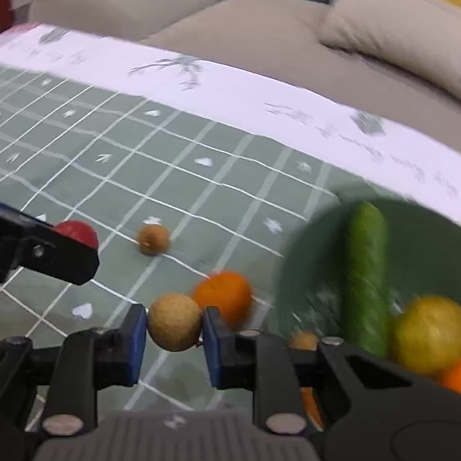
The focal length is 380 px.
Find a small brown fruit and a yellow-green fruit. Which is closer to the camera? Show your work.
Small brown fruit: pixel (154, 239), depth ≈ 30.3 cm
Yellow-green fruit: pixel (433, 335), depth ≈ 20.2 cm
Compare the depths: 20.2 < 30.3
Closer: yellow-green fruit
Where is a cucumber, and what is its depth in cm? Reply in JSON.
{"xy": [367, 274], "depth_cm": 22.4}
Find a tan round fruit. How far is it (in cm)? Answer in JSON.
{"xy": [174, 321], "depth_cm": 12.9}
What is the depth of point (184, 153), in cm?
40.1
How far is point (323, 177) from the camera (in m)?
0.381
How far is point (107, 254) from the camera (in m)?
0.315
